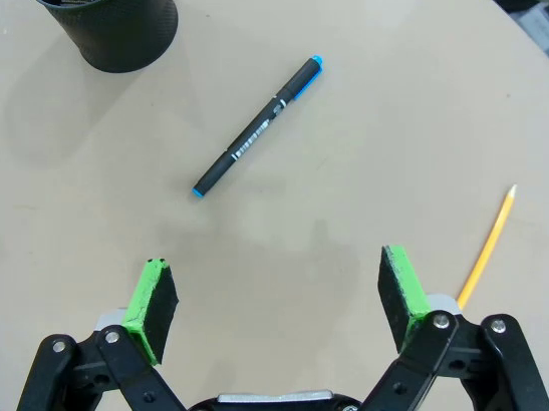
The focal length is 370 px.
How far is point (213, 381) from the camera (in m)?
0.23
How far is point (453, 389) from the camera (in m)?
0.26
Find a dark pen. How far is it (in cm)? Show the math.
Position in the image: (308, 72)
Endpoints: (195, 194), (322, 58)
Apparent span = sqrt((322 - 195)^2 + (194 - 58)^2) = 186 px
Real span: about 13.2 cm
Distance = focal length * real span / apparent span = 370 * 13.2 / 186 = 26.3 cm
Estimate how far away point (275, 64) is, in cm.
25.9
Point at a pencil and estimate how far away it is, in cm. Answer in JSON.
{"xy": [507, 204], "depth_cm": 27.2}
